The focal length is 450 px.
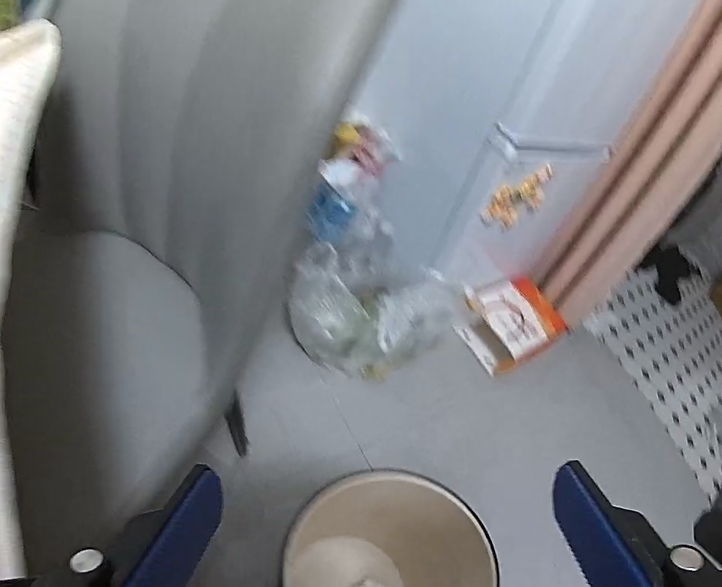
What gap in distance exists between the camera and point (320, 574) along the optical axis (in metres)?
0.569

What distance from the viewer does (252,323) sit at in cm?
41.8

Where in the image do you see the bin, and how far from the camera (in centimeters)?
(390, 576), 58.9 centimeters

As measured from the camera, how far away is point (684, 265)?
198.9 cm

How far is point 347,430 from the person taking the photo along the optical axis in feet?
3.133

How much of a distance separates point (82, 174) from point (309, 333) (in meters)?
0.601

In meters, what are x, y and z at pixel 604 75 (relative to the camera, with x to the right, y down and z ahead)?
(0.476, -0.457, 0.735)

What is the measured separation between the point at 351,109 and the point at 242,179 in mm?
848

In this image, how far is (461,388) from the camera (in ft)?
3.629

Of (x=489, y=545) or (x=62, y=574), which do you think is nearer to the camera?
(x=62, y=574)

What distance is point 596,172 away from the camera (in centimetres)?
104.0

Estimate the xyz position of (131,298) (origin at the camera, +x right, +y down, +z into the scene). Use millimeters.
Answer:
(-293, -1, 520)

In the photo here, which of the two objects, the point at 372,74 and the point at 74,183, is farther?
the point at 372,74

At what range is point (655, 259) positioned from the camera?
6.204 feet

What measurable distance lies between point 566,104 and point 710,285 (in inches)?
80.93

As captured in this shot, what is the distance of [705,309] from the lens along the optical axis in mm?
1806

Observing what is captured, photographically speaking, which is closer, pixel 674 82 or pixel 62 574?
pixel 62 574

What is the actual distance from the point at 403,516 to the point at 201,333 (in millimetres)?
348
